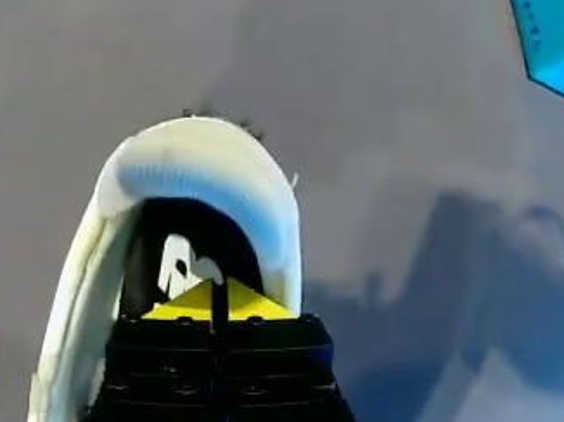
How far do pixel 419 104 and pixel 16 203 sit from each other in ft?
0.81

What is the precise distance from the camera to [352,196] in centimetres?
20.1

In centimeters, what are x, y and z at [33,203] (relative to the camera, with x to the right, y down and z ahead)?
(-12.9, 0.1, 16.0)

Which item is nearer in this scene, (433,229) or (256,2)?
(256,2)

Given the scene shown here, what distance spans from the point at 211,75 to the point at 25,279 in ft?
0.50

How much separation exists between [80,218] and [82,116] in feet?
0.18

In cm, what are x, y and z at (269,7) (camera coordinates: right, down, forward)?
(-0.5, -12.0, 19.4)

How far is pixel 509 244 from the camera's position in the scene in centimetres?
23.1

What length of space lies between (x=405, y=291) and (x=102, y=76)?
213 mm

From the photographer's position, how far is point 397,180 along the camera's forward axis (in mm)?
209

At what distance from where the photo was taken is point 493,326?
0.23m

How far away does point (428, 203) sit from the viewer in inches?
8.40

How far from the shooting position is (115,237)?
9.3cm

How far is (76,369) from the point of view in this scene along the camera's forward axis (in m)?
0.09

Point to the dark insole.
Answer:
[170,267]

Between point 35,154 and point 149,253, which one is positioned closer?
point 149,253

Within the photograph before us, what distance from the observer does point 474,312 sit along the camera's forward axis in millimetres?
222

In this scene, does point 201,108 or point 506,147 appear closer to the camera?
point 201,108
